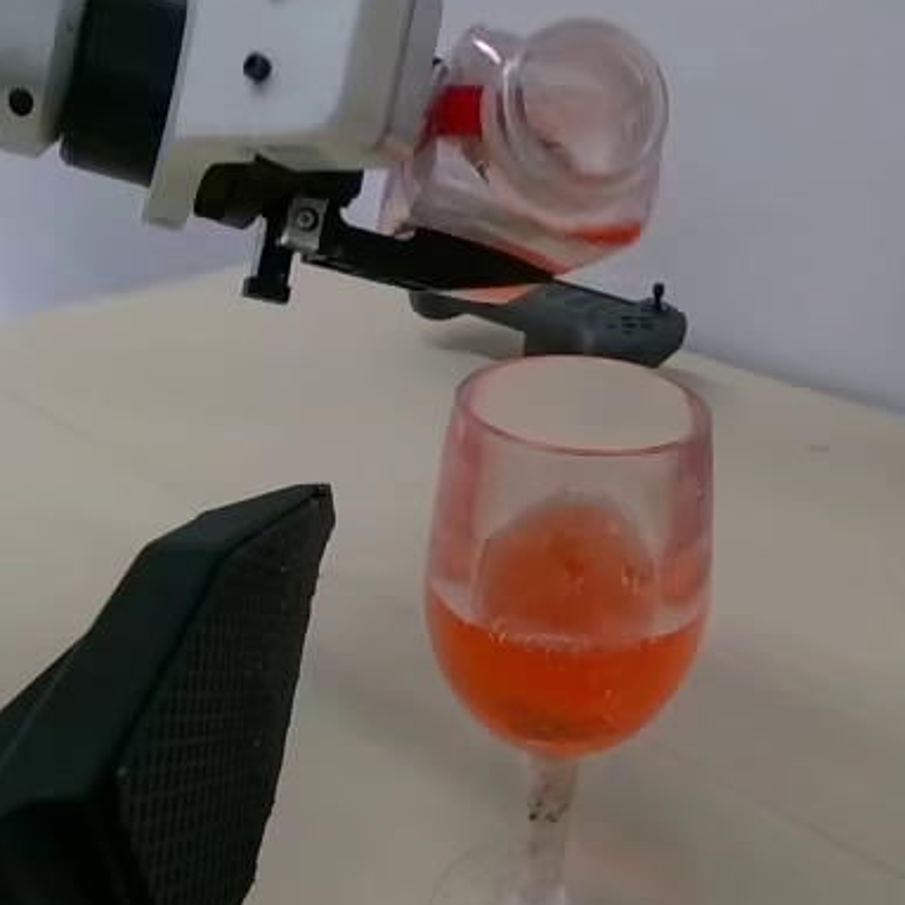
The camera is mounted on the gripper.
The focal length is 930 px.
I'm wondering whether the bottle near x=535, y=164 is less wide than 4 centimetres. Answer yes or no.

no

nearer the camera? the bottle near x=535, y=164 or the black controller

the bottle

